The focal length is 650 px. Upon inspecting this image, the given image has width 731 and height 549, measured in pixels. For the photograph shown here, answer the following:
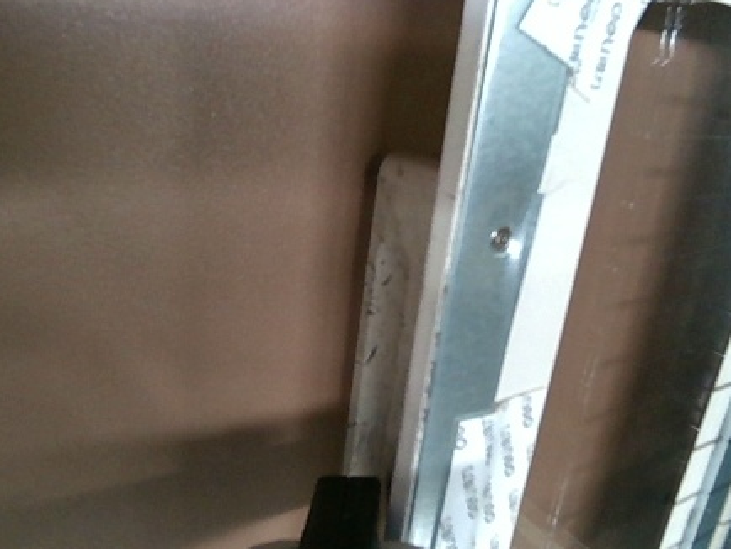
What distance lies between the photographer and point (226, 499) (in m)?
0.17

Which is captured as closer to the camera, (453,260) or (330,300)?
(453,260)

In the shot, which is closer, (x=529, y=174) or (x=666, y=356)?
(x=529, y=174)

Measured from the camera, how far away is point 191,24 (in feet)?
0.40

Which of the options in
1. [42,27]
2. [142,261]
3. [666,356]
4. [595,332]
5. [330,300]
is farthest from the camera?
[666,356]

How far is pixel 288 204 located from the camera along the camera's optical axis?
5.76 inches

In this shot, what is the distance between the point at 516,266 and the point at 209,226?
0.06 metres

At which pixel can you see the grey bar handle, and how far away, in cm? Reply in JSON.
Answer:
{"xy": [388, 298], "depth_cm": 15.2}

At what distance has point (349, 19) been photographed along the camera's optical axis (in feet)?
0.45

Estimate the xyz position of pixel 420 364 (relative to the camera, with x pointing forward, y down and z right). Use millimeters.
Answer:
(126, 18, 11)

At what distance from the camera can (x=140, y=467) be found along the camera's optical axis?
0.15m

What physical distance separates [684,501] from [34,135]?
23.2 cm

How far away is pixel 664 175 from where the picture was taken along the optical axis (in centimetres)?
21.8

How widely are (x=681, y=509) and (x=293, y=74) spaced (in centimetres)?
20.4

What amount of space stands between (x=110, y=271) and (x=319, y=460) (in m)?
0.08

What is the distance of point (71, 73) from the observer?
115 mm

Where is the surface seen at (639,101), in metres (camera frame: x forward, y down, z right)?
(0.198, -0.054, 0.085)

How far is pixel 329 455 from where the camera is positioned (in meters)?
0.18
